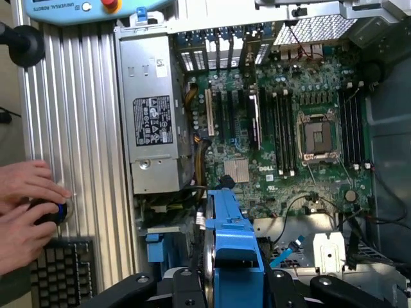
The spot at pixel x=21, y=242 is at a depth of 41.9 centimeters.
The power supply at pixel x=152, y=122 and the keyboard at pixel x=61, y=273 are 37.7 centimeters apart.
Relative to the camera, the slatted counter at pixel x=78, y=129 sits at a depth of 52.4 centimeters.
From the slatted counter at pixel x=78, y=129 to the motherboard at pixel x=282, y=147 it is 41.5 centimeters.
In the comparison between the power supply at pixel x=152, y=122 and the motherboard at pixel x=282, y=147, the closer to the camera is the power supply.
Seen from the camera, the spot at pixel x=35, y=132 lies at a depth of 52.7 centimeters.
